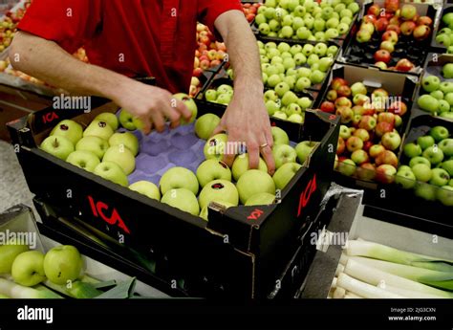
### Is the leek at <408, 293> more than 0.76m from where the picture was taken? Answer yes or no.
yes

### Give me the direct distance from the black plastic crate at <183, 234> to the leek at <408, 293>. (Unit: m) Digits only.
0.6

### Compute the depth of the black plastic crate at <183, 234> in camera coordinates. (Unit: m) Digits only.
1.1

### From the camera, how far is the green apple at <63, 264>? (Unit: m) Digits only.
1.3

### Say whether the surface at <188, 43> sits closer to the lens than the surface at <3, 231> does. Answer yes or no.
no

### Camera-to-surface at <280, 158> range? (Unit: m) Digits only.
1.3

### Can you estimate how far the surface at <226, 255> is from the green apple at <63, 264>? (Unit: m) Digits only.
0.4

